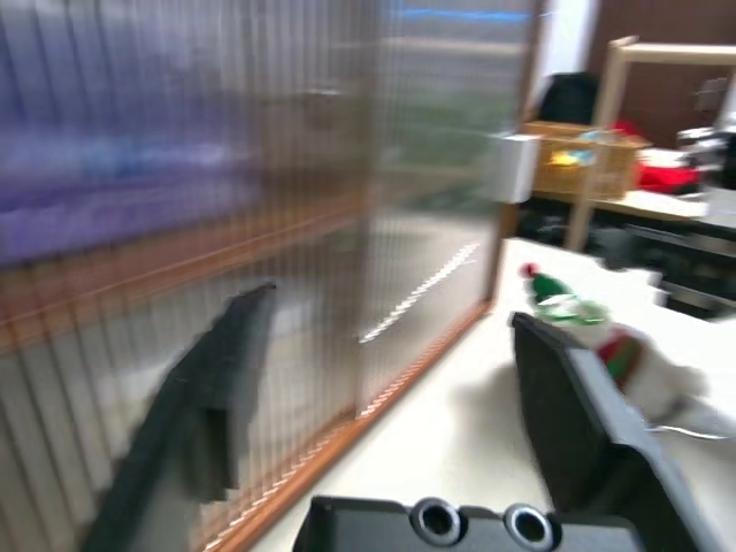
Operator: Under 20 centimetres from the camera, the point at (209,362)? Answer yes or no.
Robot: yes
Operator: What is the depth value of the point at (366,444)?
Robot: 29.7 centimetres
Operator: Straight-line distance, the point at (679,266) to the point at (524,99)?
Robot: 18.5 centimetres
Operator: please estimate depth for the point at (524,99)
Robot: 38.1 centimetres
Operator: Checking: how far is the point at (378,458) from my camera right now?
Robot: 28.5 centimetres
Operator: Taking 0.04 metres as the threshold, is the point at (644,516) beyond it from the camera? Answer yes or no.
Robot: yes
